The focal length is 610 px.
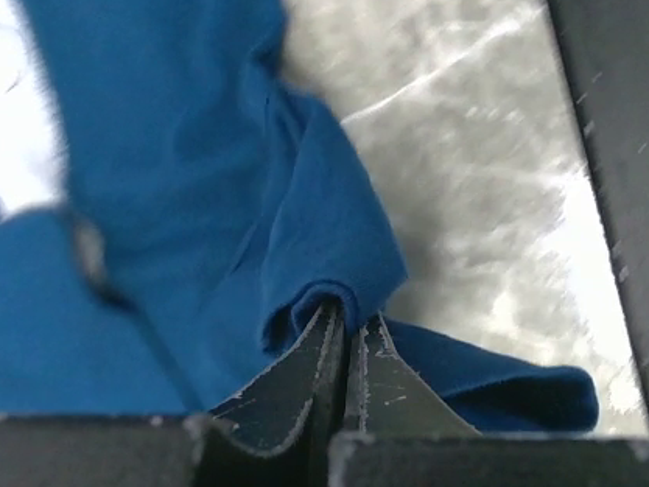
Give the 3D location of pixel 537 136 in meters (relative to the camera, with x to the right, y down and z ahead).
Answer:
(0.090, -0.045, 0.250)

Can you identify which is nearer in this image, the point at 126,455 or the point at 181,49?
the point at 126,455

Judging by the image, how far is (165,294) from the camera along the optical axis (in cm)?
28.9

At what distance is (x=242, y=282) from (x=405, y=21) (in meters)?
0.134

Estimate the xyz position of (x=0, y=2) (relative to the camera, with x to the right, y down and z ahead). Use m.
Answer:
(-0.143, -0.108, 0.283)

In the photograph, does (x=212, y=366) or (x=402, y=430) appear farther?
(x=212, y=366)

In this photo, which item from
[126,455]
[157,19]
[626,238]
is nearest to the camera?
[126,455]

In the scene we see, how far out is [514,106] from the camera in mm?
250

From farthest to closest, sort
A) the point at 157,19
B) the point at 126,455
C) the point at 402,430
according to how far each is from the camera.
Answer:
the point at 157,19 → the point at 402,430 → the point at 126,455

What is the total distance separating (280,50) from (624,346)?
0.651 feet

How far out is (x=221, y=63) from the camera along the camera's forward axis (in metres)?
0.269

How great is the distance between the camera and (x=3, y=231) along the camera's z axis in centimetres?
28.9

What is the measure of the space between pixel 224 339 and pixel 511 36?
18.1 cm

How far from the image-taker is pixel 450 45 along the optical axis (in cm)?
25.1

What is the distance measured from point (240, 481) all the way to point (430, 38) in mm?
238

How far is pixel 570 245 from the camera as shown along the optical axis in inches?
10.03

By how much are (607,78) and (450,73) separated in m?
0.064

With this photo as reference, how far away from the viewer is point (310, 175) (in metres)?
0.172

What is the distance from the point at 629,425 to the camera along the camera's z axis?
0.262 m

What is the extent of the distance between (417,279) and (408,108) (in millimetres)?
75

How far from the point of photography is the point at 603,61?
0.783 ft

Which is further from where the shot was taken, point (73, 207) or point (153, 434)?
point (73, 207)

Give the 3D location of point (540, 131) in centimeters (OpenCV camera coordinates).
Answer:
(9.1, -4.7, 24.9)
